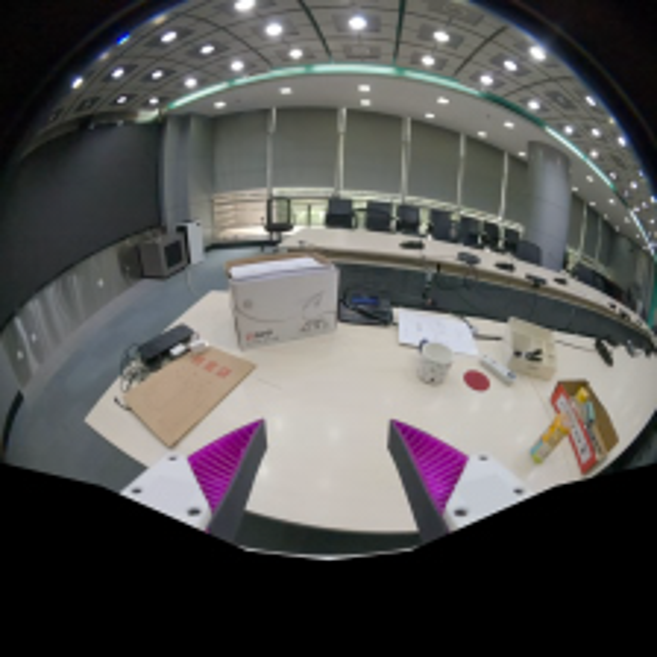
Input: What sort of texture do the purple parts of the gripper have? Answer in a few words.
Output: Parallel ridges
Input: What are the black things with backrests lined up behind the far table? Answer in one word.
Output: Chairs
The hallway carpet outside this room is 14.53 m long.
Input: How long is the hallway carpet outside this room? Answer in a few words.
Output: 14.53 m
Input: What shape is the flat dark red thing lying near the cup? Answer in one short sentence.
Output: It is round.
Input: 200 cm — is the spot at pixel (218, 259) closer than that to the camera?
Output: nope
